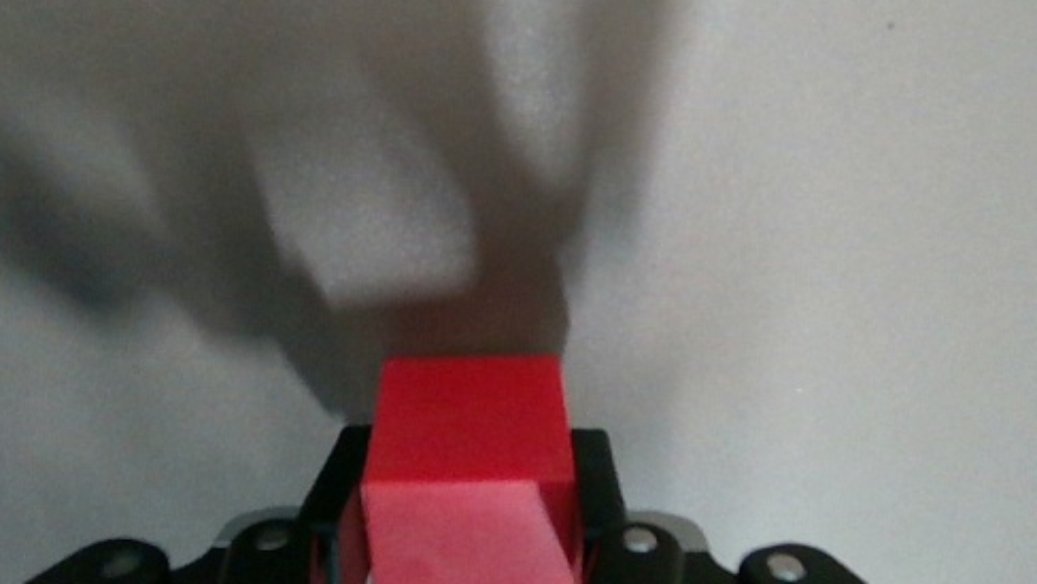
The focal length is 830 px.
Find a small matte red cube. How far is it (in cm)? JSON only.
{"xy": [470, 478], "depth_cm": 13.5}
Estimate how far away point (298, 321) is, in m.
0.155
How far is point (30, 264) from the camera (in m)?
0.138
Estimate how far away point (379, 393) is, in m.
0.154
